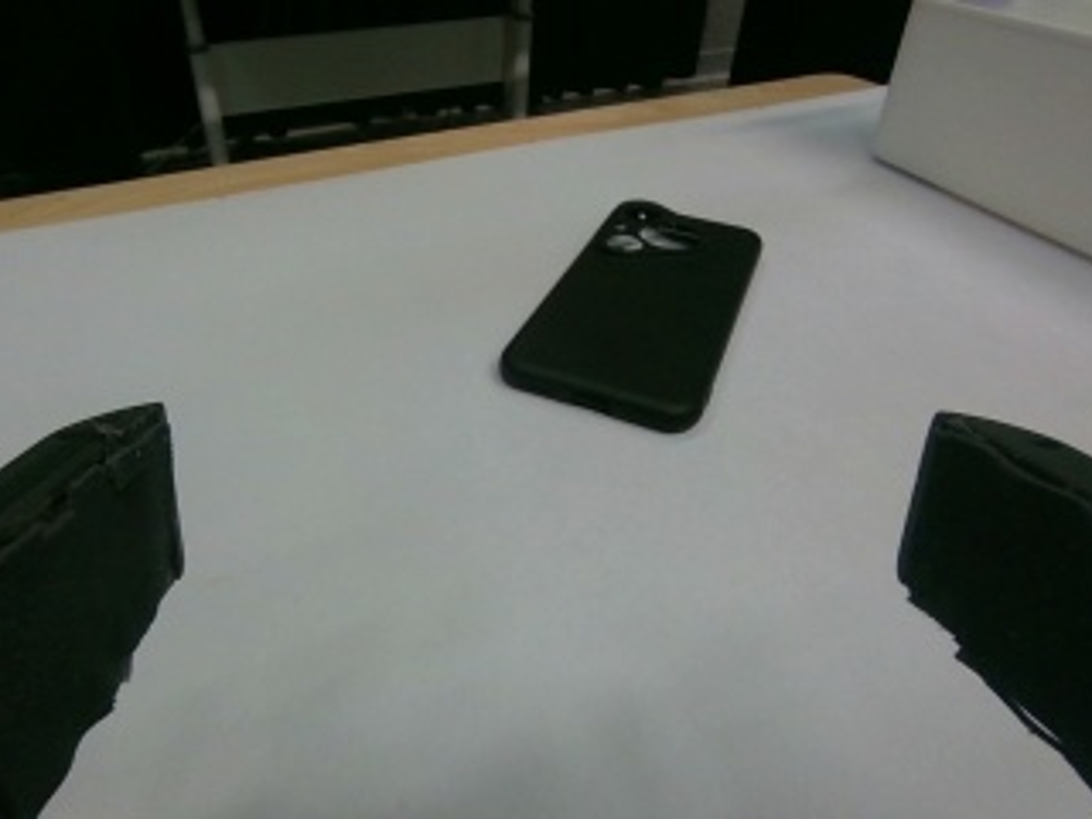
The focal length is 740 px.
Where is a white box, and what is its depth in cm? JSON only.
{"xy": [1042, 93], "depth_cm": 36.7}
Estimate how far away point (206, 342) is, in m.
0.302
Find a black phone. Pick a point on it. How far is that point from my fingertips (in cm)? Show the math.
Where the fingertips would meet: pixel (534, 459), depth ≈ 11.4 cm
Black phone: pixel (612, 349), depth ≈ 28.7 cm
Ahead = object depth - fingertip depth = 28.7 - 11.4 = 17.3 cm
Right of the fingertips ≈ 4.5 cm
Down from the fingertips ≈ -3.1 cm
Straight-line distance = √(ahead² + right² + down²) = √(17.3² + 4.5² + (-3.1)²) = 18.1 cm
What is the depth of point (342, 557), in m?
0.219
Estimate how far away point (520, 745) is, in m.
0.176
